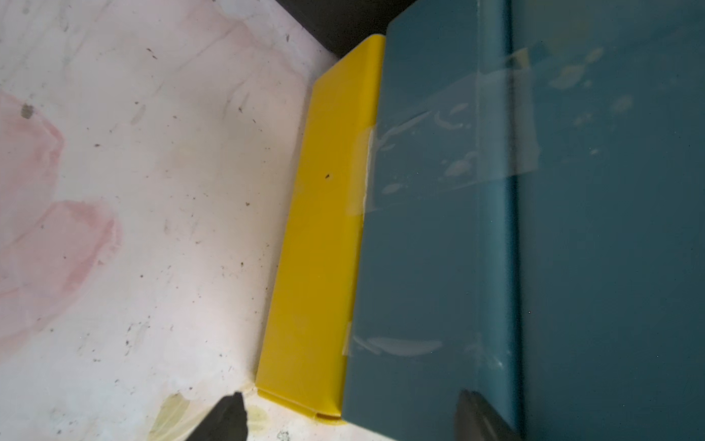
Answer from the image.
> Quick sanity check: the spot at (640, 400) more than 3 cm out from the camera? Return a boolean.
true
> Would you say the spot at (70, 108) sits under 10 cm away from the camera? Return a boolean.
false
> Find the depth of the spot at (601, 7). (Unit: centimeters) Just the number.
11.5
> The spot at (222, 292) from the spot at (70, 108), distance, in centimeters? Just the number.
11.3
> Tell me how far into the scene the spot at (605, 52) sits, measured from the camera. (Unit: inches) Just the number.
4.3
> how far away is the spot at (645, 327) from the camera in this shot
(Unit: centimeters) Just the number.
8.2
